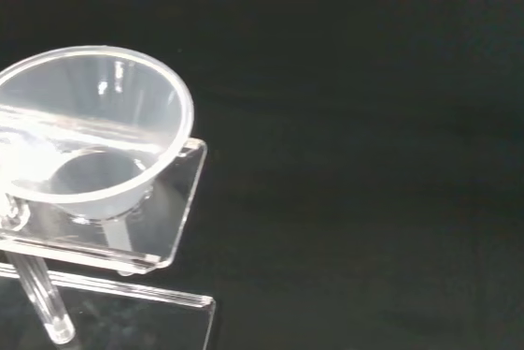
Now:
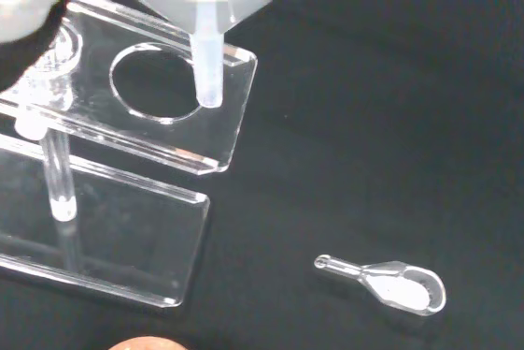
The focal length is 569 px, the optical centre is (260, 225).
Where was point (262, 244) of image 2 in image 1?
[280, 345]
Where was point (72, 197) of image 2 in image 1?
[65, 317]
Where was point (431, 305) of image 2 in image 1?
out of view
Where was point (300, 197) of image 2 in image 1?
[319, 288]
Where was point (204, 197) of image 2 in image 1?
[209, 300]
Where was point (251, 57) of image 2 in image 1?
[201, 144]
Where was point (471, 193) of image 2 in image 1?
[520, 262]
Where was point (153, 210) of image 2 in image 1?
[158, 319]
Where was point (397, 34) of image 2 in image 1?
[413, 106]
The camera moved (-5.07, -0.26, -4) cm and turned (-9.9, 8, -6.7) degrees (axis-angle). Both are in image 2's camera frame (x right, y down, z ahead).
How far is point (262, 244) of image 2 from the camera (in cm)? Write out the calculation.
Same point in image 1: (280, 345)
Lens distortion: small
Without the rotation = (280, 345) rotated by (9.9, -8, 6.7) degrees = (192, 242)
Disparity in x = 192 − 262 = -70 px
Pixels from centre = 192 − 260 = -68 px
Depth = (focal length × move right − pixels from centre × move ahead) / disparity = (569 × (-5.07) − (-68) × (-4)) / (-70) = (-2884.83 − 272) / (-70) = -3156.83 / (-70) = 45.1 cm
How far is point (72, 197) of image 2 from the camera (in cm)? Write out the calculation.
Same point in image 1: (65, 317)
Lens distortion: small
Without the rotation = (65, 317) rotated by (9.9, -8, 6.7) degrees = (-31, 191)
Disparity in x = -31 − 72 = -103 px
Pixels from centre = -31 − 260 = -291 px
Depth = (focal length × move right − pixels from centre × move ahead) / disparity = (569 × (-5.07) − (-291) × (-4)) / (-103) = (-2884.83 − 1164) / (-103) = -4048.83 / (-103) = 39.3 cm
